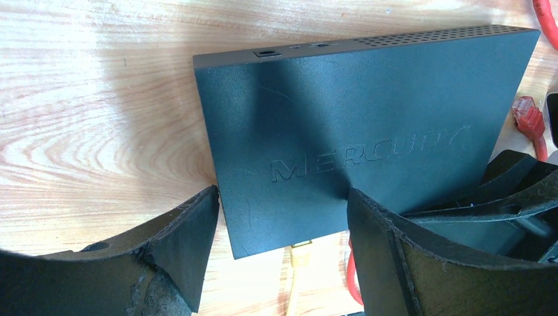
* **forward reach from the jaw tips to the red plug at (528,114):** 0.064 m
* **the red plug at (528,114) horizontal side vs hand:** right
